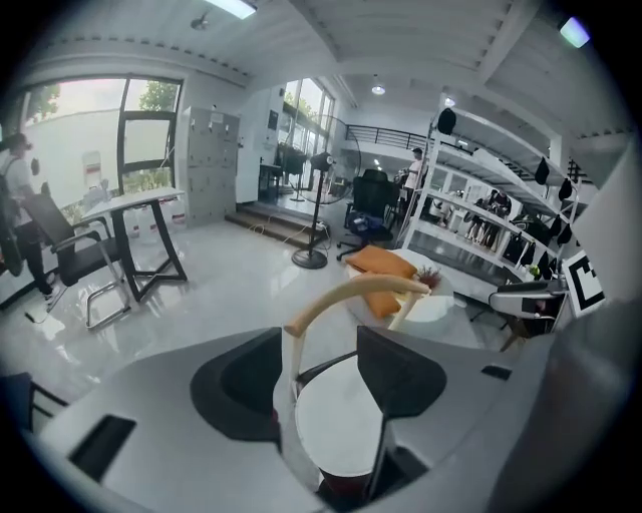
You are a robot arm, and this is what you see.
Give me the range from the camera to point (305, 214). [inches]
106.3
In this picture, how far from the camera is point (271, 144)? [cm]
341.6
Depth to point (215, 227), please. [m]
2.338
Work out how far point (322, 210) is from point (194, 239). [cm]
230.7
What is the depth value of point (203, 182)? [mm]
2065
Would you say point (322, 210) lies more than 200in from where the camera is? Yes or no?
No
